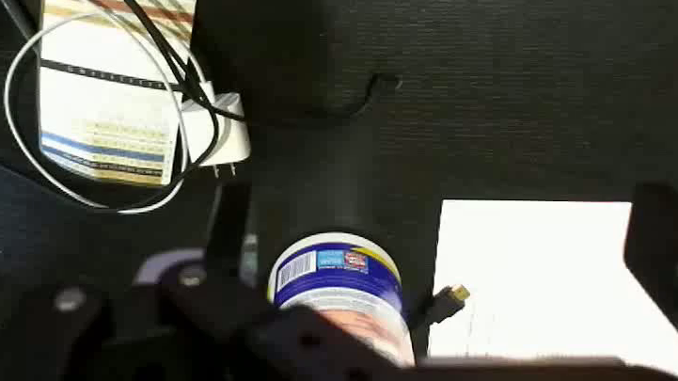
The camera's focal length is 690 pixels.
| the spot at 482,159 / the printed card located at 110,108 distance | 27.4 cm |
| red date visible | no |
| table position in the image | 557,39 |
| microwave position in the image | microwave not visible |
